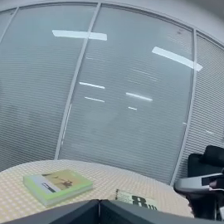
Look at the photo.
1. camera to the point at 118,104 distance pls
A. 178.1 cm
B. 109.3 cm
B
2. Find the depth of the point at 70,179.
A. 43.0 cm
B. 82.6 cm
A
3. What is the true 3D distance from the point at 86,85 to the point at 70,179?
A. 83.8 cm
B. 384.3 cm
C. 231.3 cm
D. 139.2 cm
A
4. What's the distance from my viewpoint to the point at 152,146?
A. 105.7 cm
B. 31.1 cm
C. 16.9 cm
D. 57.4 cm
A
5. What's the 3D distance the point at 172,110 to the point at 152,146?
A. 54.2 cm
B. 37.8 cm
B
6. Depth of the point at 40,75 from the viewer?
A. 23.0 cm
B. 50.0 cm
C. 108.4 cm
C
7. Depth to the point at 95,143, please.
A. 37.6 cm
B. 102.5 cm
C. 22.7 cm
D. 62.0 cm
B
